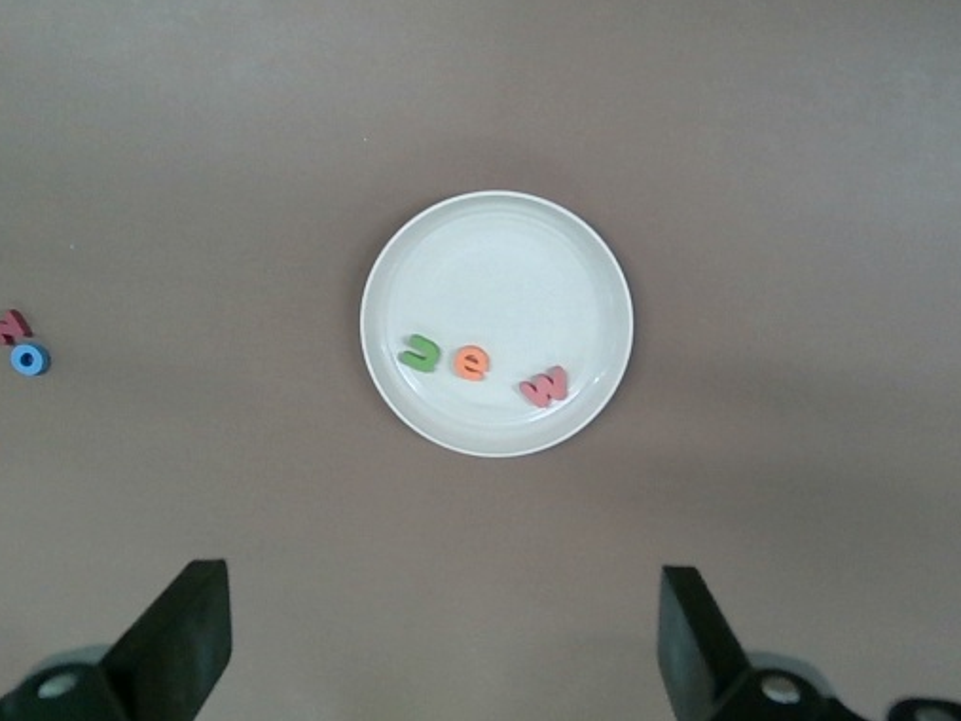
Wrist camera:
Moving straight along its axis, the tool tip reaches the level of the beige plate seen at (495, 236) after 384 mm.
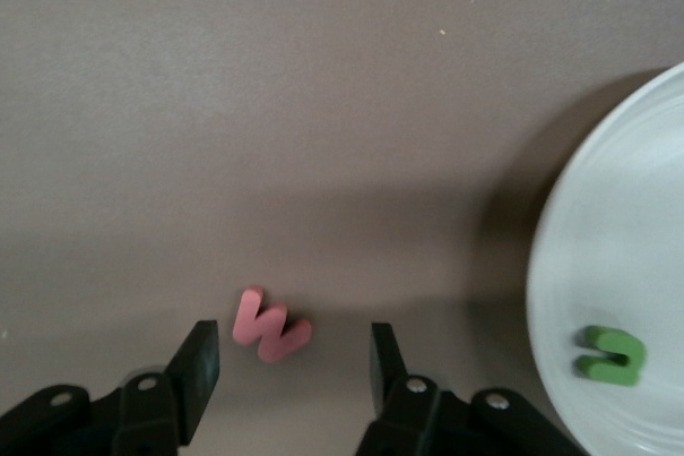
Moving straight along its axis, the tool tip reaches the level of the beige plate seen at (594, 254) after 29 mm.
